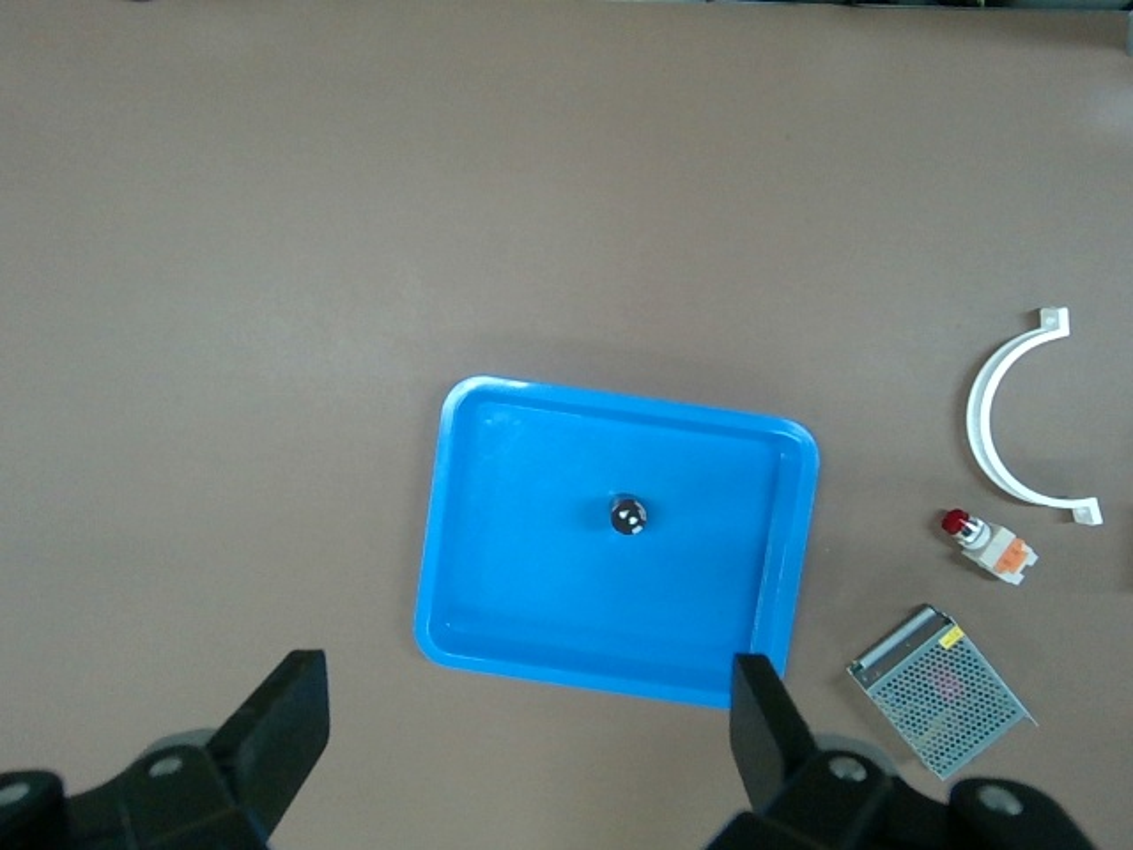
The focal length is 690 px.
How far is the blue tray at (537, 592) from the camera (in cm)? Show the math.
Actual size ≈ 33.5 cm
Edges: (429, 516), (800, 570)
Size in the image = √((800 − 429)² + (570 − 516)²) = 375 px
Distance from the camera = focal length × actual size / size in the image = 690 × 33.5 / 375 = 61.6 cm
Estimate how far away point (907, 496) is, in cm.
63.1
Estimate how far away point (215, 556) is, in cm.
63.9
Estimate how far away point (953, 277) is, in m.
0.620
